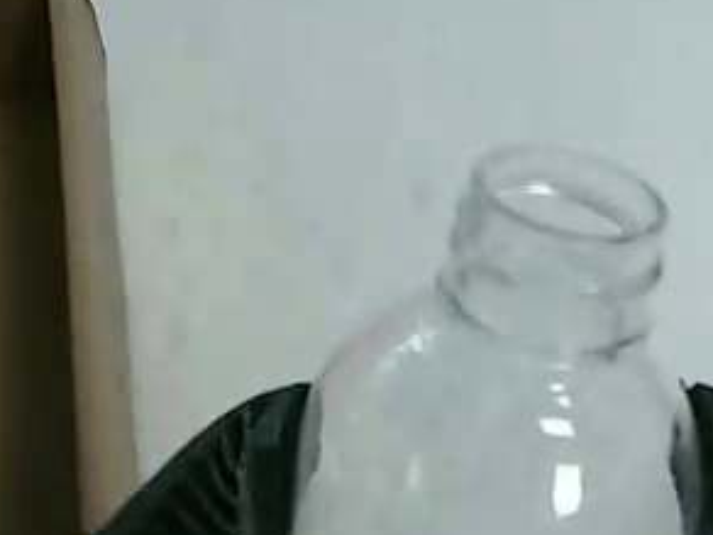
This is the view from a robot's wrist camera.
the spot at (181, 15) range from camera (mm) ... 374
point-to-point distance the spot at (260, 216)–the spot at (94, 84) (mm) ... 58
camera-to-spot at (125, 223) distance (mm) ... 332
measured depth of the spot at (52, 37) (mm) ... 303
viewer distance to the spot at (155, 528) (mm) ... 110
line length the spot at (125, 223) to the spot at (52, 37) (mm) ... 57
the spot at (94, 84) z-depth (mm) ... 323
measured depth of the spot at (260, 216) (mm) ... 334
